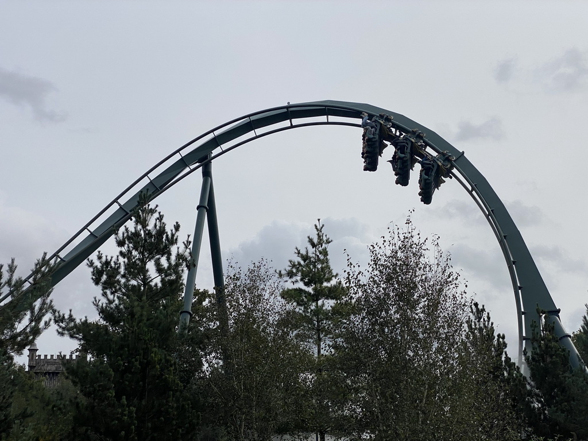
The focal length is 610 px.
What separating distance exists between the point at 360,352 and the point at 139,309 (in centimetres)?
536

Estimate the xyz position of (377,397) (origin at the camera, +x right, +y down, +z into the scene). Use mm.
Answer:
(1900, 4016, 13766)

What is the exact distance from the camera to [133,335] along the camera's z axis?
46.8ft

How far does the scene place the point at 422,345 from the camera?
13781mm

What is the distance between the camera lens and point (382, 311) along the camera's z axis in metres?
14.6

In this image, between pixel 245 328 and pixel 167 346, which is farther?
pixel 245 328

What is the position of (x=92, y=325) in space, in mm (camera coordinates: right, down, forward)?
(-4916, 2566, 14742)

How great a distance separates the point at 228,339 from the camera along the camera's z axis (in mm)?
18109

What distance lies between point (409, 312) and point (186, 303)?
285 inches

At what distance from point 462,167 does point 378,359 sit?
8.55 m

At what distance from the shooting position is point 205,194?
21938mm

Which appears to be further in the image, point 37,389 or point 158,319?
point 37,389

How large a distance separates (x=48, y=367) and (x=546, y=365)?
130 ft

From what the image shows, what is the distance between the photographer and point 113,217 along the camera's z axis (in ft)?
69.5

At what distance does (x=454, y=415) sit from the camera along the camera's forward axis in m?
13.0

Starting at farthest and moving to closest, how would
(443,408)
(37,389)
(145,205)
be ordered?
(37,389), (145,205), (443,408)

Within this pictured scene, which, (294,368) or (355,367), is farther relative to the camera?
(294,368)

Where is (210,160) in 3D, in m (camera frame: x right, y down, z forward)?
(-3.11, -2.23, 22.53)

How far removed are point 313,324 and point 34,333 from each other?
21572 millimetres

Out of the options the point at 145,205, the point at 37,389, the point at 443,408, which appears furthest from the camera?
the point at 37,389

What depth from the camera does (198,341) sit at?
17.5 meters

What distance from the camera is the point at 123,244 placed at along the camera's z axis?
1608cm

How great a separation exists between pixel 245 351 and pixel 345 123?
8.91m
